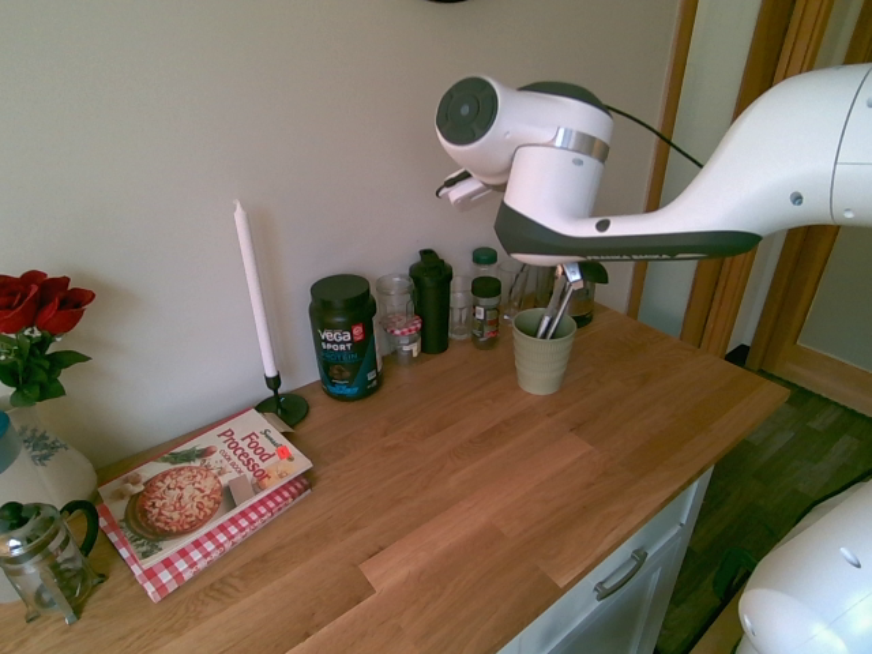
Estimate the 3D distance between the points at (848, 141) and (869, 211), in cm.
5.1
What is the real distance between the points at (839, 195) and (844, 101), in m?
0.06
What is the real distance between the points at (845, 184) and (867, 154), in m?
0.02
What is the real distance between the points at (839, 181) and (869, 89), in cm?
5.9
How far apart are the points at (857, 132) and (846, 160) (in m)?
0.02
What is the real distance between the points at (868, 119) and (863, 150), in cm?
1.9
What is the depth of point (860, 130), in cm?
34.9
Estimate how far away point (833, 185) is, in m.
0.37
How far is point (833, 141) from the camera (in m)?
0.36
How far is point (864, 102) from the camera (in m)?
0.35
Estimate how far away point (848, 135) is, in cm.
35.3
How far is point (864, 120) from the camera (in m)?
0.35
